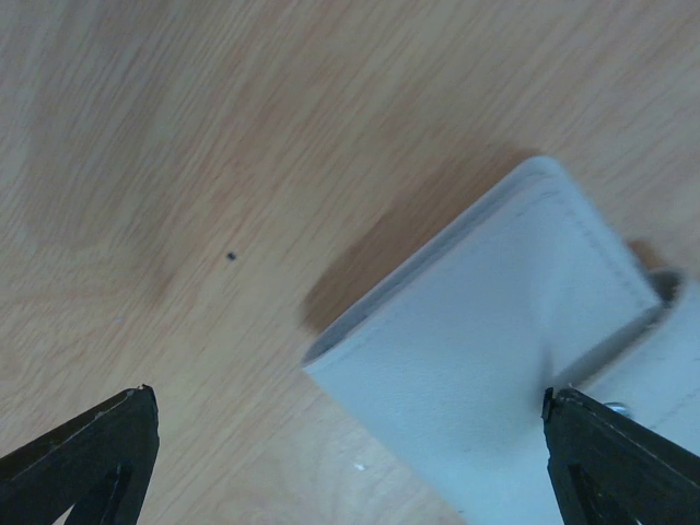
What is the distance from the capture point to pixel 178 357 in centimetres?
12.5

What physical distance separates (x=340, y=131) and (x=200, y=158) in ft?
0.12

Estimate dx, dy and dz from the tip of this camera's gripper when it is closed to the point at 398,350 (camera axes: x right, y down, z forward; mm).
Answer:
(11, -13, 4)

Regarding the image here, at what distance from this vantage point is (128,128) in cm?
10.5

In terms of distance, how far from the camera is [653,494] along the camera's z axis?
61 millimetres

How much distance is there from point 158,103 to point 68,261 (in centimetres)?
5.2

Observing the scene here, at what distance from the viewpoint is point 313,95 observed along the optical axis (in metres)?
0.10

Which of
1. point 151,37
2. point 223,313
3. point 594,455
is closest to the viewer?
point 594,455

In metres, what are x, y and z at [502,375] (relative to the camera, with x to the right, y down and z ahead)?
(0.036, 0.027, 0.099)

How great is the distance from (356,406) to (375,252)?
38 millimetres

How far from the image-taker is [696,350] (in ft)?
0.30

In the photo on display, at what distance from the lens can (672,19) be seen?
8.9cm

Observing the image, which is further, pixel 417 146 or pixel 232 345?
pixel 232 345

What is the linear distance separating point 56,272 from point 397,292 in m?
0.10

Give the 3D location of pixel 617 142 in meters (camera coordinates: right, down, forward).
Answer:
(0.062, -0.027, 0.097)

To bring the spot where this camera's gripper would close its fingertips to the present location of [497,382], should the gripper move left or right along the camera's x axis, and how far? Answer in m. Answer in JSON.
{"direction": "right", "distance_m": 0.034}

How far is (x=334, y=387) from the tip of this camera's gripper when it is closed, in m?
0.01

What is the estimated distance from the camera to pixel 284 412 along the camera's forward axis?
12.8 cm

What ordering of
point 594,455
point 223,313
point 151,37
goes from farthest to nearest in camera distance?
1. point 223,313
2. point 151,37
3. point 594,455

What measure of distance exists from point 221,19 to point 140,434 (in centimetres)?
9.1

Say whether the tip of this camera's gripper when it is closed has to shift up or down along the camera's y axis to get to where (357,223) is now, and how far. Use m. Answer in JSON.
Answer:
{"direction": "up", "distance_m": 0.043}

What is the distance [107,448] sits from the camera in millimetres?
76

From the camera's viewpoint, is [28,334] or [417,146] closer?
[417,146]

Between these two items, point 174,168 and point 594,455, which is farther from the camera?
point 174,168

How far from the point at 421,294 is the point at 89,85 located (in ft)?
0.31

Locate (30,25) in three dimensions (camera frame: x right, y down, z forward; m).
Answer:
(-0.074, -0.055, 0.099)

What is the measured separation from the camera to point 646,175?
0.10 meters
